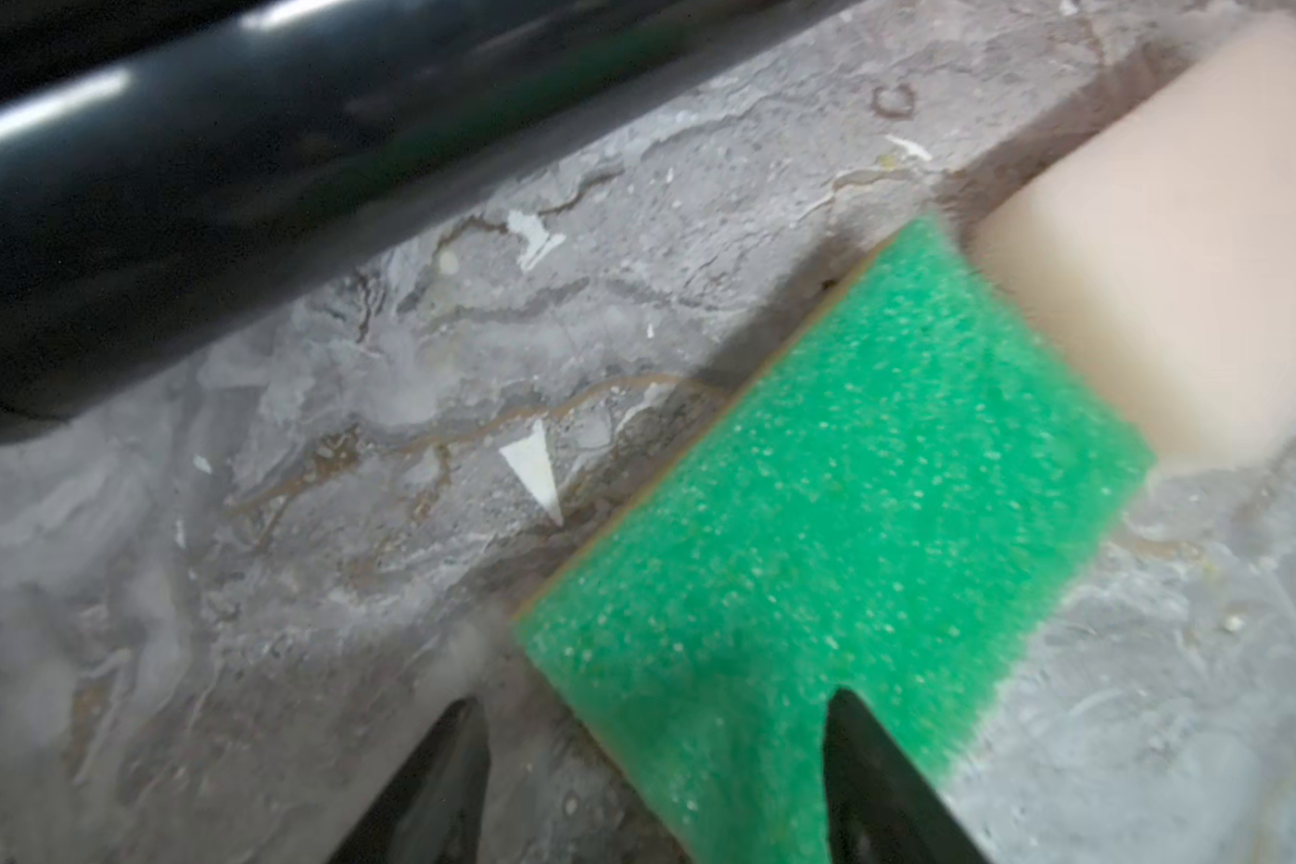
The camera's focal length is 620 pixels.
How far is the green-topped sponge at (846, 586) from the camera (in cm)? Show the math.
True size ≈ 11.1 cm
Opposite edges: (642, 795), (1062, 367)
Size in pixels = √((1062 − 642)² + (795 − 367)²) = 600 px
Depth = focal length × true size / size in pixels = 620 × 11.1 / 600 = 11.5 cm
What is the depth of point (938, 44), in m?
0.176
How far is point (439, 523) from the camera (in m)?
0.121
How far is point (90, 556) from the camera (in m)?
0.110
